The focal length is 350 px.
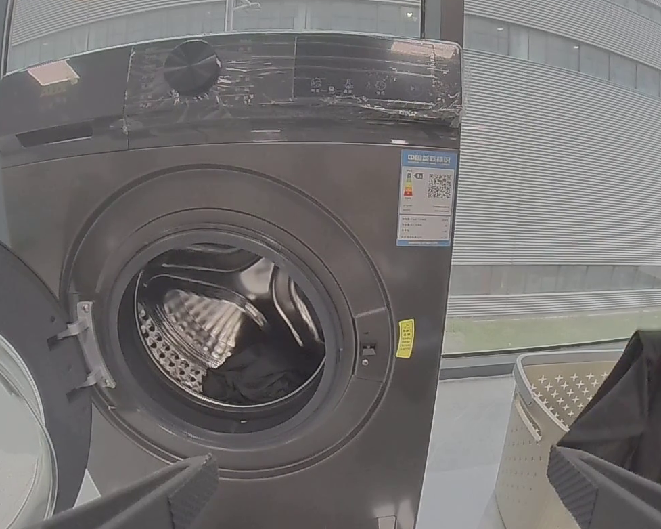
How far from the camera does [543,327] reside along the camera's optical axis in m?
1.16

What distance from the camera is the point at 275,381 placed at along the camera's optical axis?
1.969 ft

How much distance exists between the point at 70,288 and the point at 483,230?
104.4 cm

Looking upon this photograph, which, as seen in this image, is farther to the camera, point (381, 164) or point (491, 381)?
point (491, 381)

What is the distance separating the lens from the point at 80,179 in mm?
377

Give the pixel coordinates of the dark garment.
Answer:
(641, 404)

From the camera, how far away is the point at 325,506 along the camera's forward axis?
20.50 inches

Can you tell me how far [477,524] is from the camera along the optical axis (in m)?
0.59

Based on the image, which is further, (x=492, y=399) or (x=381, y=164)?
(x=492, y=399)

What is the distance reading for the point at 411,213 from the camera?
39.5 cm

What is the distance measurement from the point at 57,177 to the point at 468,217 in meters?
1.00

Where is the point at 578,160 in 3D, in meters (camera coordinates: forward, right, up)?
(0.978, 0.816, 0.360)

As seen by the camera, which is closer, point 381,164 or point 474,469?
point 381,164

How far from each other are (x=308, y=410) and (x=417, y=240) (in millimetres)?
276

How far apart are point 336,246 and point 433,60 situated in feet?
0.78

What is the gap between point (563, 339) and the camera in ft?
3.88

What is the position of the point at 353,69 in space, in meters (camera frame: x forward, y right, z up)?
(0.350, 0.020, 0.209)

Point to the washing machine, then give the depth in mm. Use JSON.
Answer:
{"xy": [267, 114], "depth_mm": 359}

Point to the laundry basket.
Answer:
(539, 481)

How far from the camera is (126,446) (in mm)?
481
